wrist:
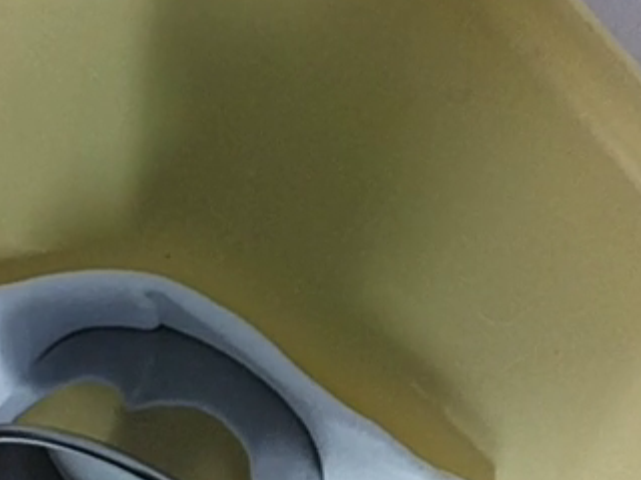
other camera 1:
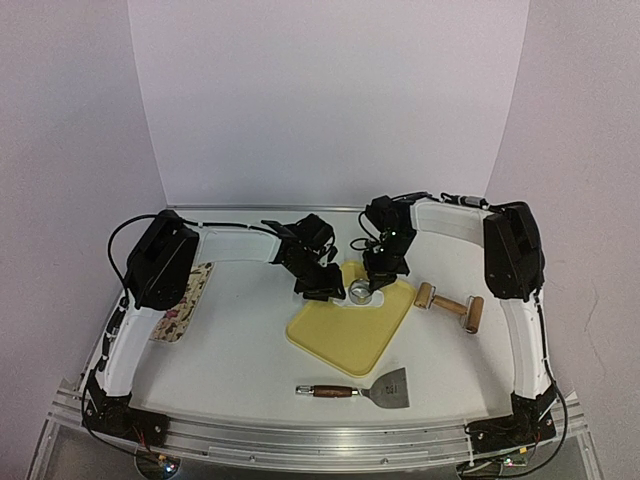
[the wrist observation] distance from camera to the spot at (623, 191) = 9.1 cm
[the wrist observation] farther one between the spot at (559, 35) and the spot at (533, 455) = the spot at (533, 455)
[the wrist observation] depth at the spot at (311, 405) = 10.6 cm
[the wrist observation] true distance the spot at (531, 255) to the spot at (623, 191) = 1.6 cm
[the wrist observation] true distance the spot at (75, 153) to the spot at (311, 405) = 5.5 cm
